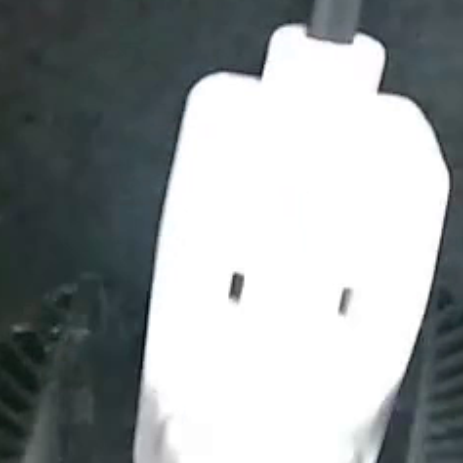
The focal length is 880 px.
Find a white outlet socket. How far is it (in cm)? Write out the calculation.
Location: (290, 264)
Edge pixels: (148, 328), (401, 378)
Span in pixels = sqrt((401 - 148)**2 + (378 - 328)**2) = 258 px
Real span ~ 3.0 cm
Depth = focal length * real span / span in pixels = 880 * 3.0 / 258 = 10.2 cm
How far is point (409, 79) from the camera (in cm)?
10.6
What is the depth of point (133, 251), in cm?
11.8
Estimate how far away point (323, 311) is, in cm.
10.0
